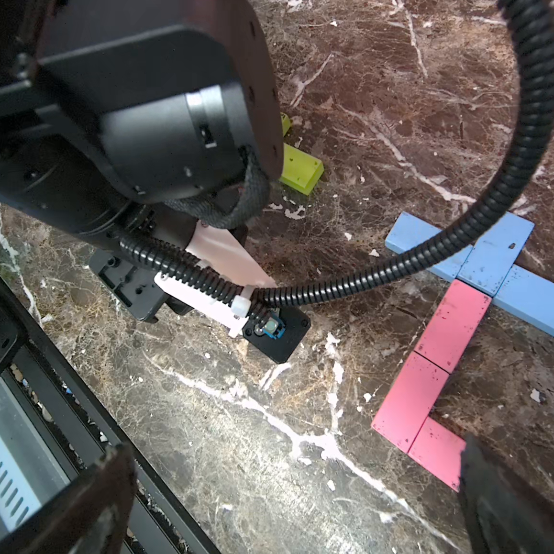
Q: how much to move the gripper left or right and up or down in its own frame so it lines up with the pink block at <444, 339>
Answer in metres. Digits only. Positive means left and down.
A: [-0.108, 0.057]
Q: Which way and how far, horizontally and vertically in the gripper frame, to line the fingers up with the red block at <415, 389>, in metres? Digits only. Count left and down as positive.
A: [-0.086, 0.084]
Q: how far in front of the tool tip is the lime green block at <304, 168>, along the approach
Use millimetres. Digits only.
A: 253
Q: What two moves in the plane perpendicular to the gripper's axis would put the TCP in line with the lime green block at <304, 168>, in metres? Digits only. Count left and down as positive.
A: [-0.007, -0.036]
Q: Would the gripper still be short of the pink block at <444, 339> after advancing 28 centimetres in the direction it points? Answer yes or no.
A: no
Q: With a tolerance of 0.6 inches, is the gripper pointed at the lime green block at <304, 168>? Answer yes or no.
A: no
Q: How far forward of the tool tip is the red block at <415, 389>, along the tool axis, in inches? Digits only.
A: 4.4
